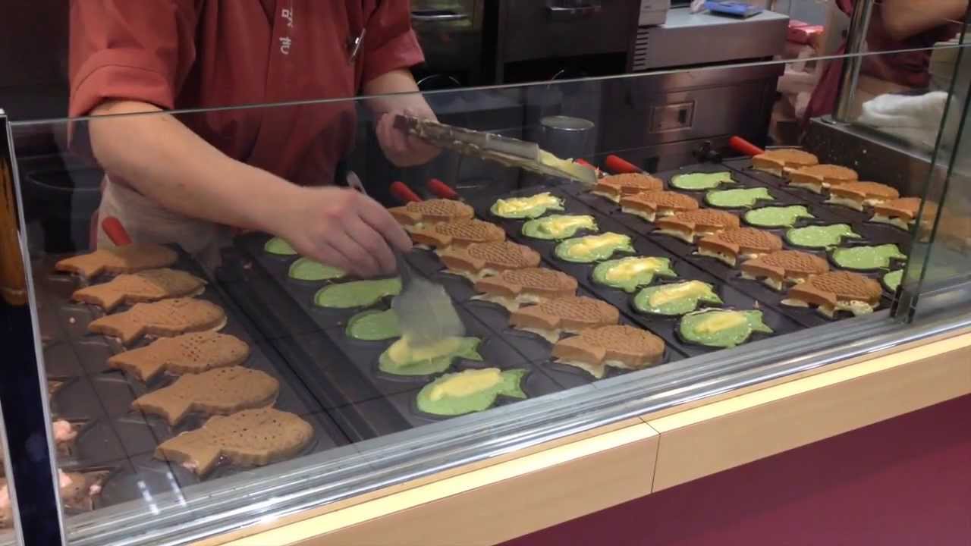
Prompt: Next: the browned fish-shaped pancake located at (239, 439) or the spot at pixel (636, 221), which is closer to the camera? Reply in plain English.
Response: Depth-wise, of the browned fish-shaped pancake located at (239, 439) and the spot at pixel (636, 221), the nearer is the browned fish-shaped pancake located at (239, 439).

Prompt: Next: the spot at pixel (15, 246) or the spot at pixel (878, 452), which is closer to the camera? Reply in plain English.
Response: Depth-wise, of the spot at pixel (15, 246) and the spot at pixel (878, 452), the nearer is the spot at pixel (15, 246).

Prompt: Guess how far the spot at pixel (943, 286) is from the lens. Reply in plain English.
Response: The distance between the camera and the spot at pixel (943, 286) comes out to 1.49 m.

